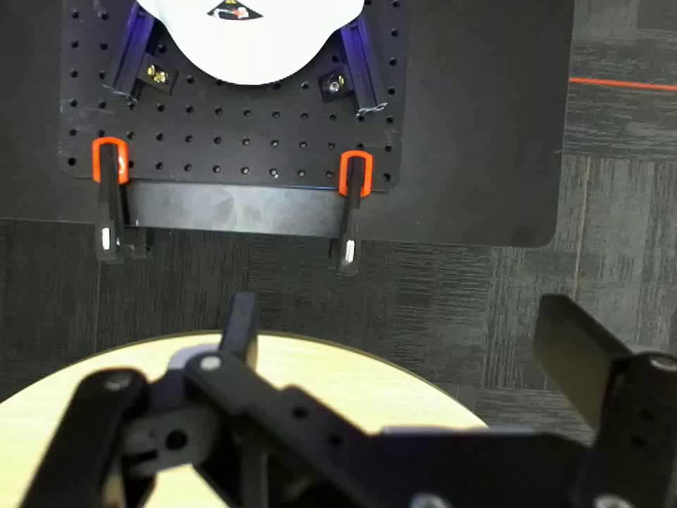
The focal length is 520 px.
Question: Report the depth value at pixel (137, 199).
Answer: 0.546 m

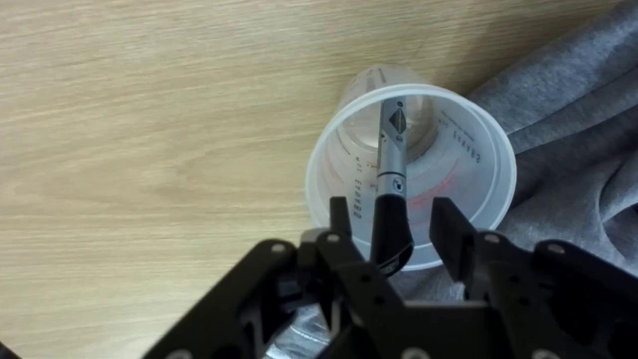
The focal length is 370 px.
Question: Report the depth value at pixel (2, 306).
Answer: 0.367 m

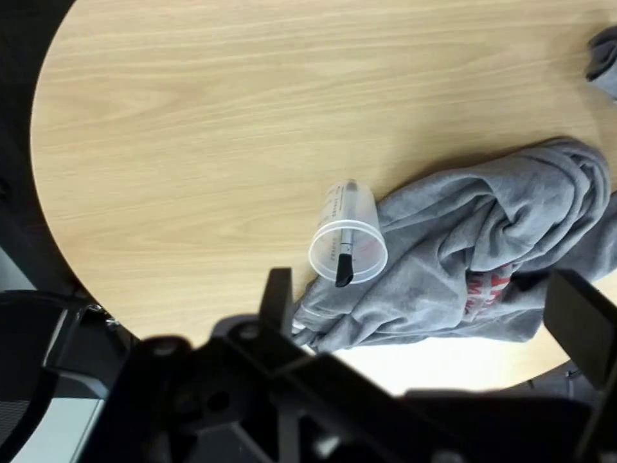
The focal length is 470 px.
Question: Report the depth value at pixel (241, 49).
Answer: 0.514 m

